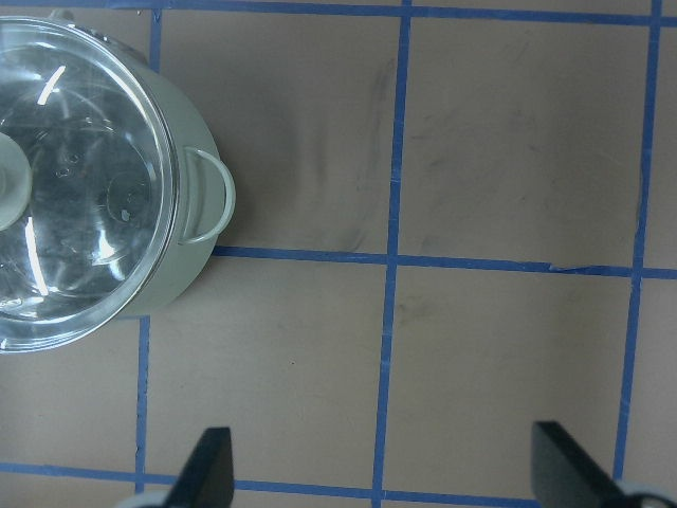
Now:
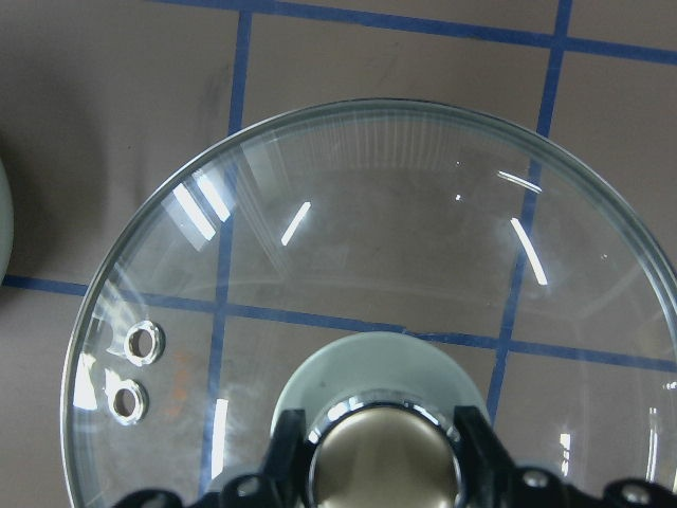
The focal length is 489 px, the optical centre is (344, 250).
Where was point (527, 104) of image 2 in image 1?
[635, 70]
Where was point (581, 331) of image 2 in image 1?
out of view
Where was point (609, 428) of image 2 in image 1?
out of view
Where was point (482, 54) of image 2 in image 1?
[596, 35]
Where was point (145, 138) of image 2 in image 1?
[326, 121]
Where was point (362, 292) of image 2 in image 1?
[516, 233]
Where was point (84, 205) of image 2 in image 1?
[275, 181]
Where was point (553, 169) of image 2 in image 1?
moved
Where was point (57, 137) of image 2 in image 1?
[254, 126]
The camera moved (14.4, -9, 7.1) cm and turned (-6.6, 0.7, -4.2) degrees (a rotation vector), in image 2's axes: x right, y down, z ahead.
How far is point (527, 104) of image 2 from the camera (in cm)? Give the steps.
In image 1: (635, 70)
Lens distortion: small
Without the rotation = (635, 70) rotated by (6.6, -0.7, 4.2) degrees = (656, 28)
Shift in x = 656 − 527 = 129 px
Pixels from centre = 656 − 344 = 312 px
Depth = (focal length × move right − pixels from centre × move ahead) / shift = (489 × 14.4 − 312 × 7.1) / 129 = (7041.6 − 2215.2) / 129 = 4826.4 / 129 = 37.4 cm
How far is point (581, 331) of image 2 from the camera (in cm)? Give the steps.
In image 1: out of view, so can't triangulate
Depth ≈ 36.1 cm
